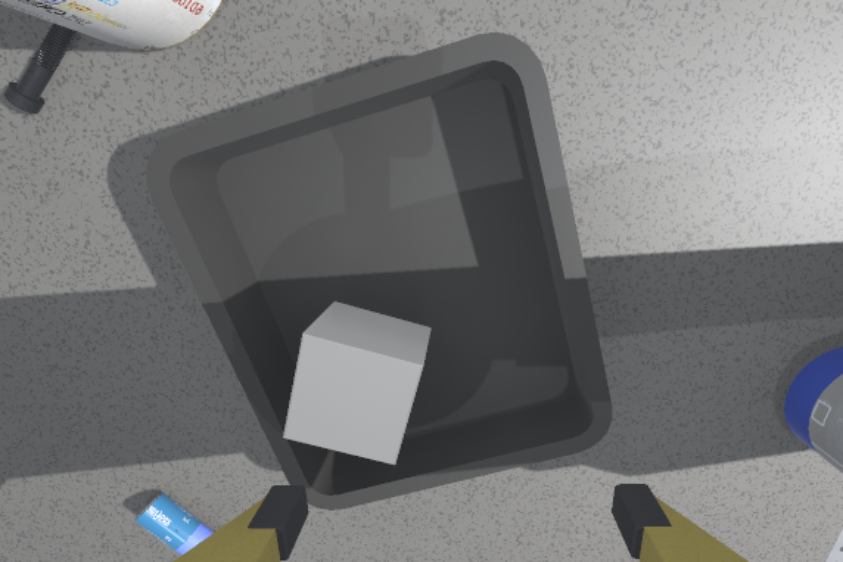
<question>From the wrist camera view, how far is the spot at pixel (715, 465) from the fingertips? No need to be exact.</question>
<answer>0.15 m</answer>
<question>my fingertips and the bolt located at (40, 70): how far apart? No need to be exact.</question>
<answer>0.19 m</answer>
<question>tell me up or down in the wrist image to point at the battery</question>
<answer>down</answer>
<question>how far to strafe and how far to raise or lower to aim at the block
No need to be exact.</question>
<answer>left 0.03 m and up 0.01 m</answer>
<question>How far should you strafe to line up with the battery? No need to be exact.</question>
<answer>left 0.13 m</answer>
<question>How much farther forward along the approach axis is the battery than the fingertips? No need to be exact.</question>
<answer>0.07 m</answer>
